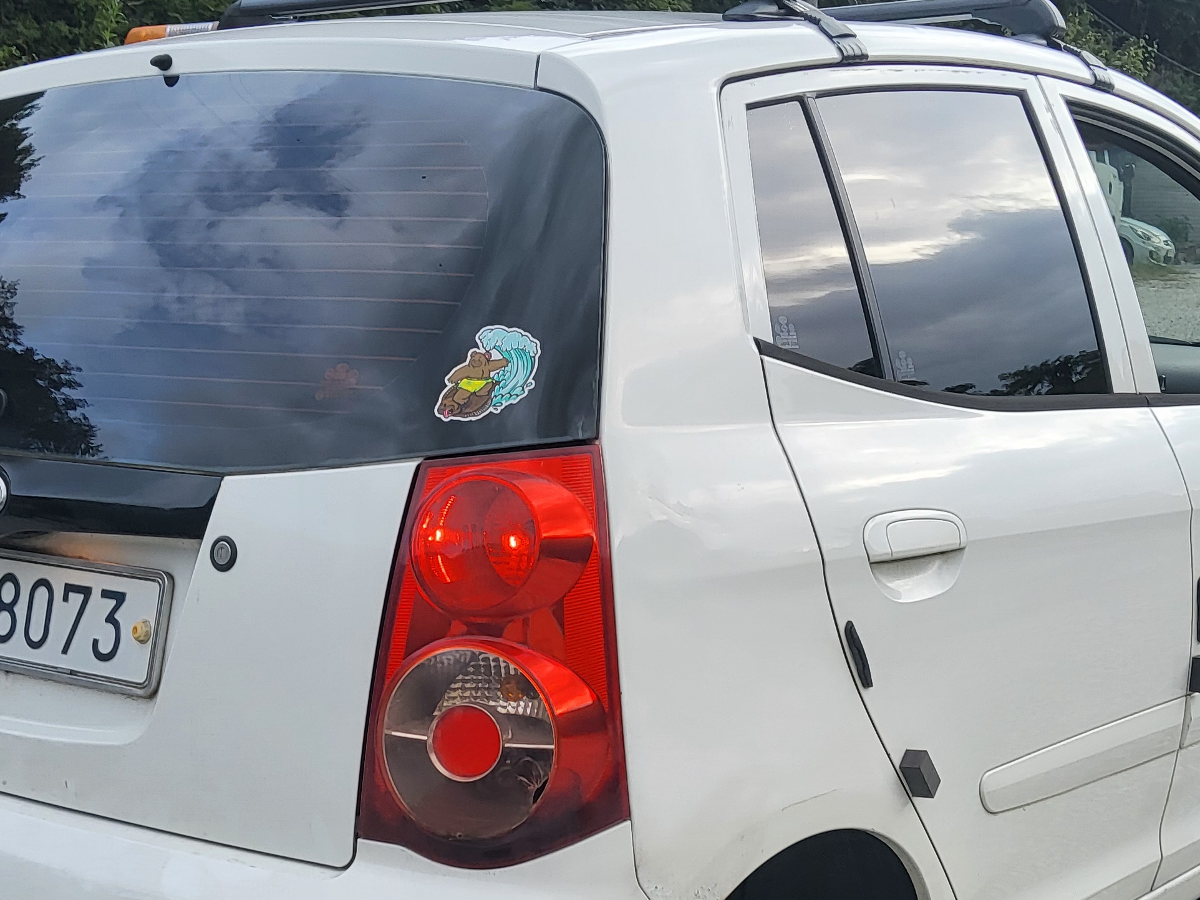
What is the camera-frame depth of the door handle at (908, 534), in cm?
199.8
